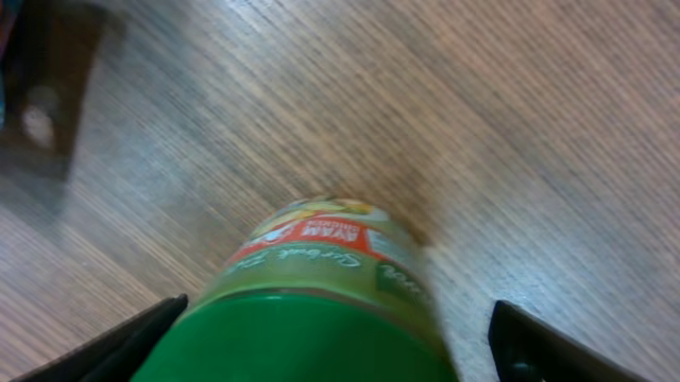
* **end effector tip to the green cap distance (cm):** 4.3
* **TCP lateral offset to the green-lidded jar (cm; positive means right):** -0.4
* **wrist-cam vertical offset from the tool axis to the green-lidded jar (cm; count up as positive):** 2.9
